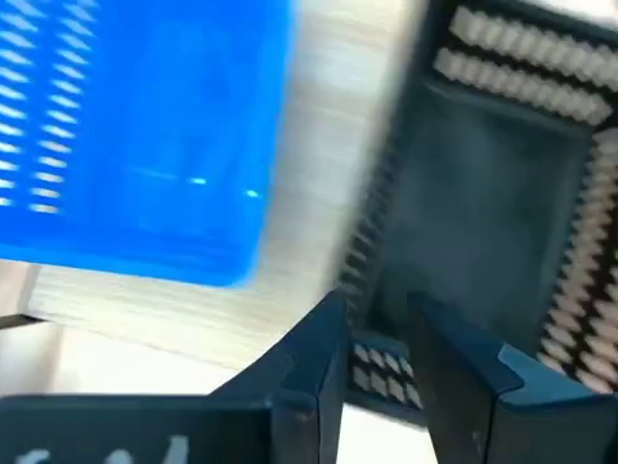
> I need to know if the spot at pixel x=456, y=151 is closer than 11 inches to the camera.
yes
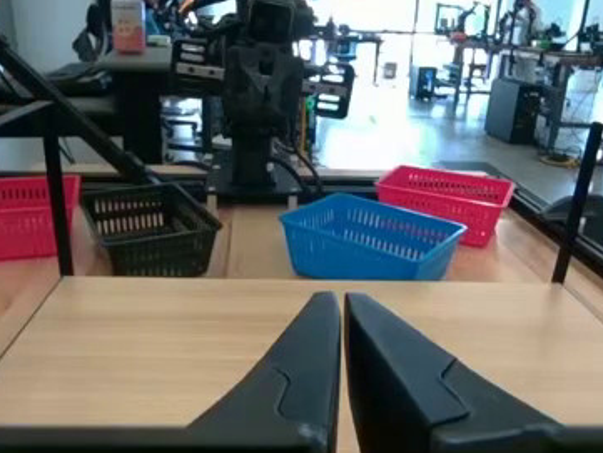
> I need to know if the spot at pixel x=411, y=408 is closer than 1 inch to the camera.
no
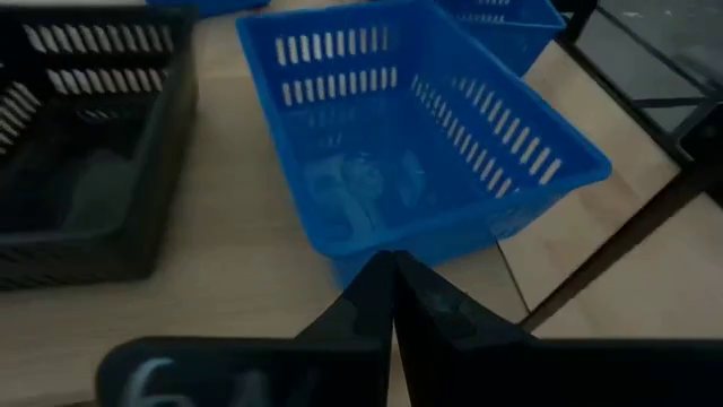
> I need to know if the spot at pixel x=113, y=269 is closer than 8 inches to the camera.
yes
